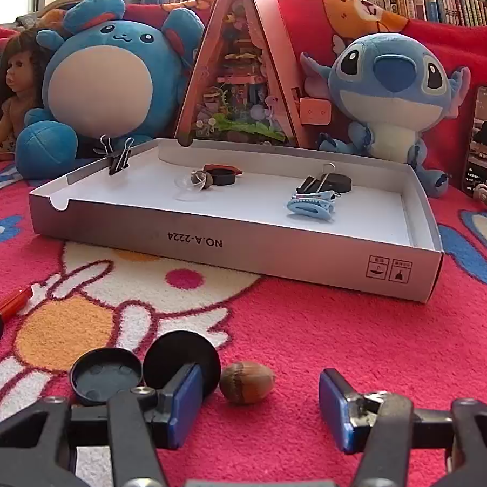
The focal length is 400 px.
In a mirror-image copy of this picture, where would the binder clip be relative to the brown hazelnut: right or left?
Right.
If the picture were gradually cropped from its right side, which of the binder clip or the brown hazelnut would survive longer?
The binder clip.
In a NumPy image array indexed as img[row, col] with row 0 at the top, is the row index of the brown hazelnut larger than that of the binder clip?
Yes.
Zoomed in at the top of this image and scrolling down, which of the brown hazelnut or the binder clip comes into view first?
The binder clip.
